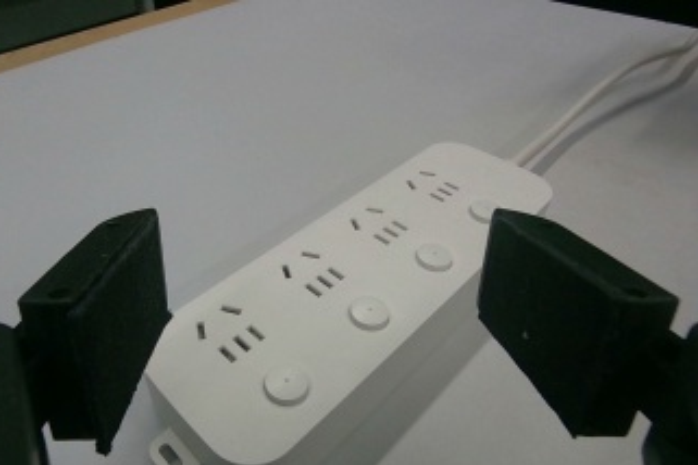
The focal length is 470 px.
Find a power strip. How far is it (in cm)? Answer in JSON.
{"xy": [285, 353], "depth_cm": 16.3}
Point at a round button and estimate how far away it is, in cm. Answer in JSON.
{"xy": [285, 385], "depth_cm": 15.2}
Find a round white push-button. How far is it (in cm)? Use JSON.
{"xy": [433, 255], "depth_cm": 19.4}
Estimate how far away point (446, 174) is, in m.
0.24
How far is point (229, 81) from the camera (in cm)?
39.1
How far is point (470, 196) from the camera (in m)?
0.23
